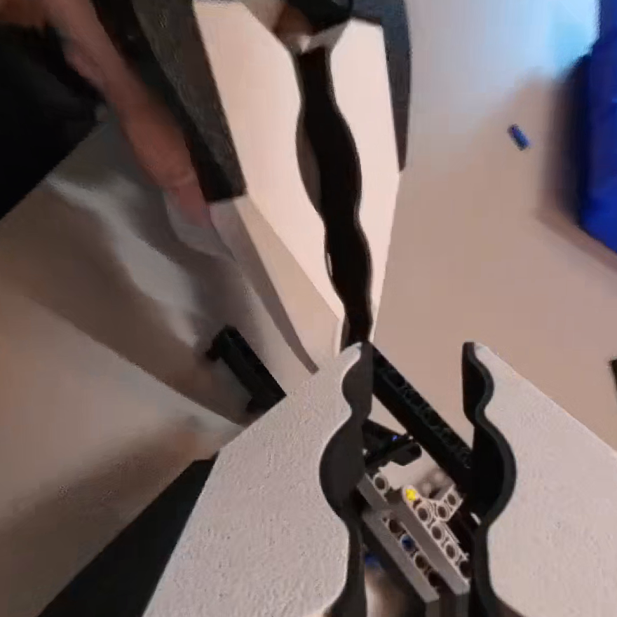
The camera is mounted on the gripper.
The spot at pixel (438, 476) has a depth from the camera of 0.22 meters.
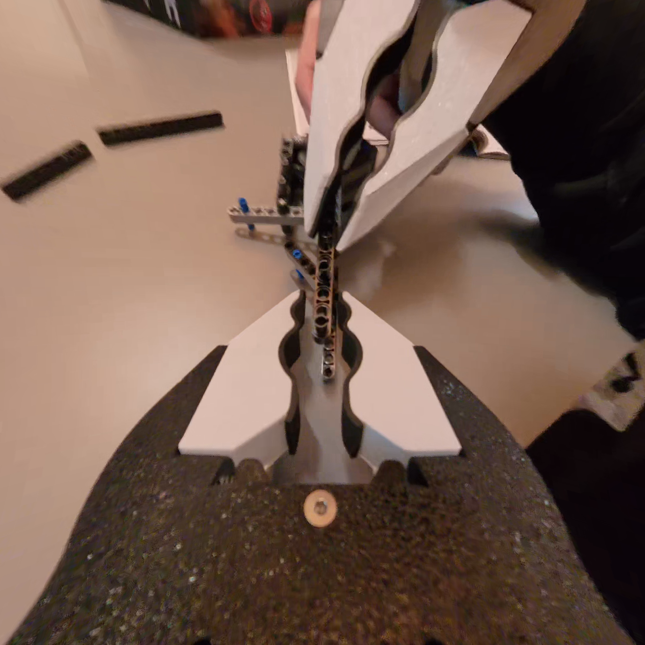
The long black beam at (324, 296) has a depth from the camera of 0.13 meters.
